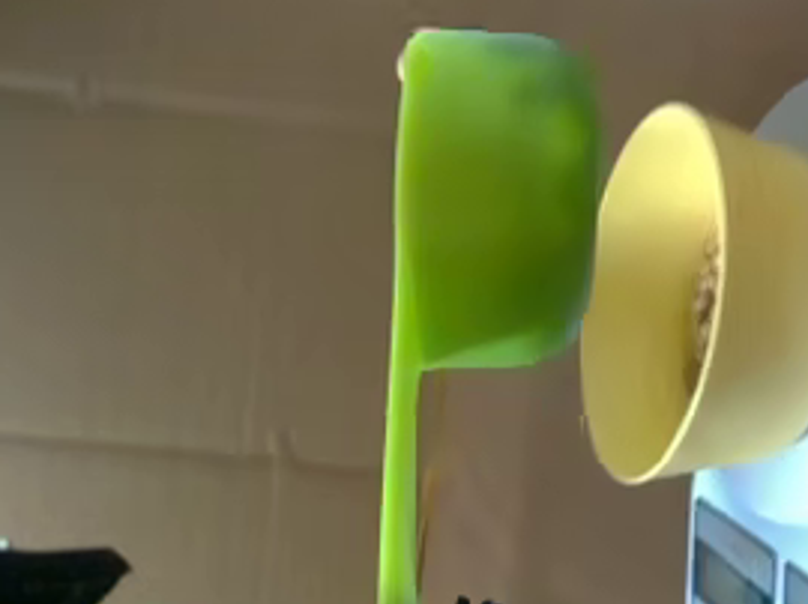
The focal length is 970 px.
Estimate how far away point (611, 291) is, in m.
0.361
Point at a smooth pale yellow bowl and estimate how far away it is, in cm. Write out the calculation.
Position in the image: (746, 186)
Opposite edges: (695, 469), (747, 132)
Apparent size = √((747 − 695)² + (469 − 132)²) = 341 px
Actual size ≈ 9.6 cm
Distance = focal length × actual size / apparent size = 970 × 9.6 / 341 = 27.3 cm
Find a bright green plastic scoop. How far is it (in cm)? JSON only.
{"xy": [495, 109], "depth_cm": 11.5}
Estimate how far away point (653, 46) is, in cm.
55.0
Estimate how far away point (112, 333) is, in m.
1.068
